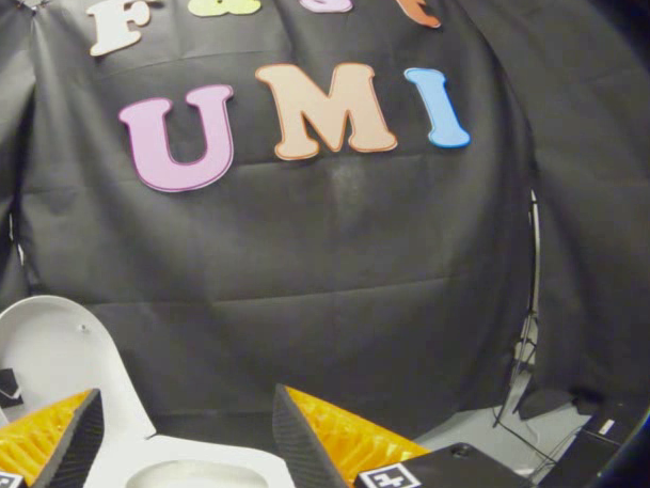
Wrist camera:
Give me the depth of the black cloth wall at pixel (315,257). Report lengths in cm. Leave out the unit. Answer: 83.8
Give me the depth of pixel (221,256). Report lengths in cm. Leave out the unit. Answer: 80.0
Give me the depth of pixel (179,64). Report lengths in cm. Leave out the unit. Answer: 76.6
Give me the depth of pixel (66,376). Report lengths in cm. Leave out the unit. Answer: 47.3
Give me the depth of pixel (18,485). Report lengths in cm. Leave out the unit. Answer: 3.9
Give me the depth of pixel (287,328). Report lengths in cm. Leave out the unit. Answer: 81.9
